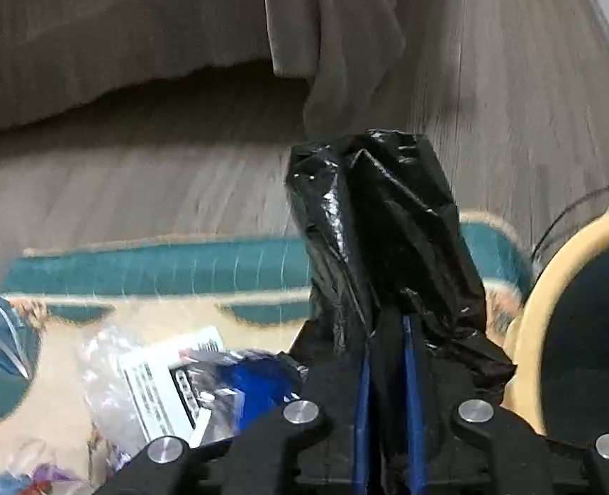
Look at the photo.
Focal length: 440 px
Q1. distance from camera to the crumpled black plastic bag @ (387,242)? (Unit: centimetres) Return JSON.
A1. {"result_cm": 12.1}

Q2. At what distance from the camera does the spot at pixel (426,442) appear? (Unit: centimetres) Return JSON.
A2. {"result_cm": 7.0}

Q3. How far off is the spot at pixel (362,334) from whoever took this picture? (Unit: centimetres) Return JSON.
A3. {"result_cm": 10.2}

Q4. How far is the spot at pixel (54,6) from me, looking through this camera? (Unit: centimetres) Return JSON.
A4. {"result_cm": 69.5}

Q5. Say the depth of the spot at pixel (520,241). (Unit: centimetres) Return JSON.
A5. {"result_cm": 52.9}

